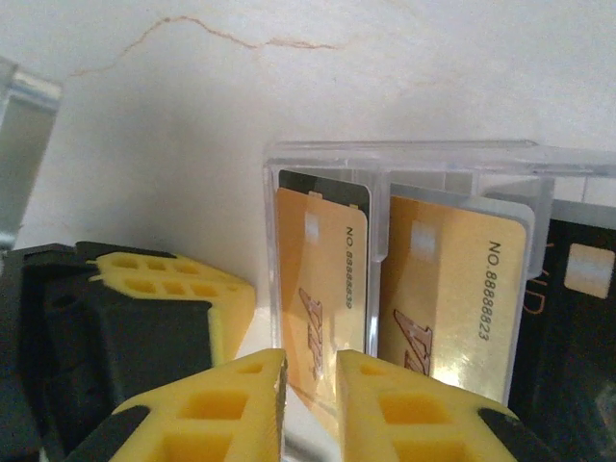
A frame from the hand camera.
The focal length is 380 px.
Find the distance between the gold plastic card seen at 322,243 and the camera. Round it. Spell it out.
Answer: twelve centimetres
